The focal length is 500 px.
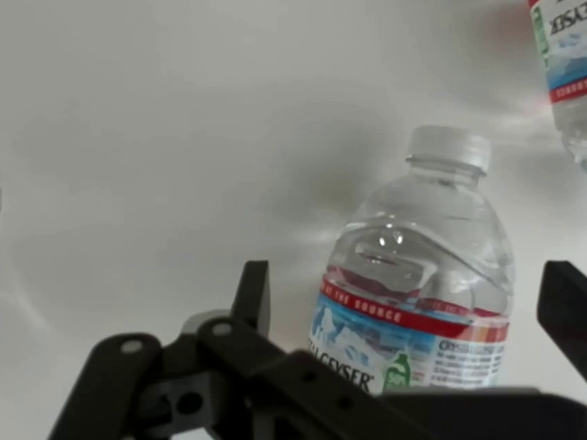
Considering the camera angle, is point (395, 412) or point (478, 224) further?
point (478, 224)

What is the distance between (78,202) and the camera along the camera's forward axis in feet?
0.693

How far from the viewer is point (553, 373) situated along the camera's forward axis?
207 mm

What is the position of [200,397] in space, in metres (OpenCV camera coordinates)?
(-0.021, 0.040, 0.115)

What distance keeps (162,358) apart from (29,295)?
0.431ft

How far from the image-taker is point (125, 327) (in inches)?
8.40

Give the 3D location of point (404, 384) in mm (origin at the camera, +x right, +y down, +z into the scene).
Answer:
(35, 52, 159)

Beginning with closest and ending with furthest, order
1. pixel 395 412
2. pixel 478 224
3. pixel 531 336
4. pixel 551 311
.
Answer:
pixel 395 412
pixel 551 311
pixel 478 224
pixel 531 336

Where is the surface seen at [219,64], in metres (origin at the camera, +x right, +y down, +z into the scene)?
(-0.030, -0.064, 0.207)

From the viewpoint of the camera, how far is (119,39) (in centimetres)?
20.7

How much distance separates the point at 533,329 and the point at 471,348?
0.063m

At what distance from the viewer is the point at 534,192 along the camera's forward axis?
205 millimetres

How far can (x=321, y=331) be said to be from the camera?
0.176m

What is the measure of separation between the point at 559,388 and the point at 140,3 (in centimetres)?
23.5

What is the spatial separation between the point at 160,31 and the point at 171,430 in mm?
157

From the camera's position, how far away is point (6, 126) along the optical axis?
210 mm

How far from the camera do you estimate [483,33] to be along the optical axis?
204mm

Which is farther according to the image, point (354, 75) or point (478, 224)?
point (354, 75)

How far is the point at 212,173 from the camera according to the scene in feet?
0.687

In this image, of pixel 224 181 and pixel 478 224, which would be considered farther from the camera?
pixel 224 181

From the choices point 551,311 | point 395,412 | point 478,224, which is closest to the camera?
point 395,412

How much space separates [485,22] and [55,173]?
187 millimetres

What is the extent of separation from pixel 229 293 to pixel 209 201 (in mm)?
40
